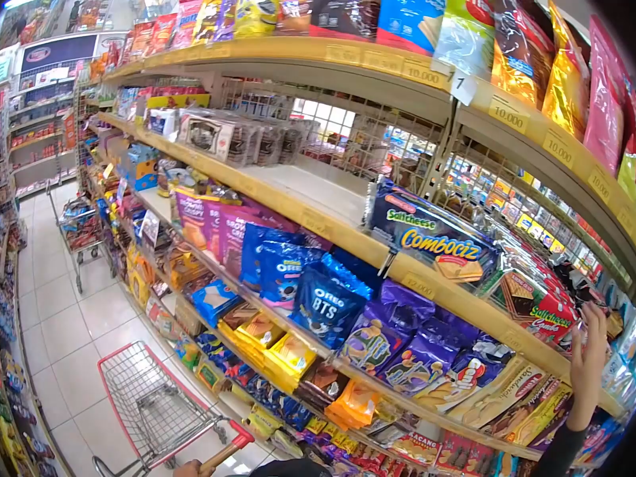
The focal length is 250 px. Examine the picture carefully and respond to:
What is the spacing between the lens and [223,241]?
523 mm

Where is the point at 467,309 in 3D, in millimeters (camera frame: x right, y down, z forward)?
(205, 95, 278)

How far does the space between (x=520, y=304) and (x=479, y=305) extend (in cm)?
6.3

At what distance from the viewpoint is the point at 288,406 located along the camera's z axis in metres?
0.66

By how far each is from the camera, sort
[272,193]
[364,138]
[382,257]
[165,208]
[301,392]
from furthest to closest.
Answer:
[165,208], [364,138], [301,392], [272,193], [382,257]

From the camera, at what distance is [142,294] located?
1013 mm

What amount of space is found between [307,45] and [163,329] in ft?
4.20

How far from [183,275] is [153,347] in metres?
0.74

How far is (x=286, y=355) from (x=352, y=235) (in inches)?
12.81

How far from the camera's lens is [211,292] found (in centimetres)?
63.8

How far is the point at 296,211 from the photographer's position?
371mm

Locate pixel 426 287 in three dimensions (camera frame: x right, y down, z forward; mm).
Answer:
(147, 65, 303)

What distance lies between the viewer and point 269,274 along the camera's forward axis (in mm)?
476

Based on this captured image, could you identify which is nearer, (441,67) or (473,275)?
(441,67)

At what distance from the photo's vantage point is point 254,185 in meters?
0.39

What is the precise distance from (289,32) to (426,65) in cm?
21.3

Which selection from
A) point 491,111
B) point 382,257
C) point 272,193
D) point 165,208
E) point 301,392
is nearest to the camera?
point 491,111

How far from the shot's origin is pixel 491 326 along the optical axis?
26.3 centimetres

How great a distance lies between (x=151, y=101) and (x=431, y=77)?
79.0 centimetres

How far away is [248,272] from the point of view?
508mm

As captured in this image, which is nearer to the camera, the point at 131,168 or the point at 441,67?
the point at 441,67

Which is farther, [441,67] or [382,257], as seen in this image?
[382,257]

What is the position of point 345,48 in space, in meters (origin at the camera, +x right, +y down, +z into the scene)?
(0.043, -0.250, 0.250)
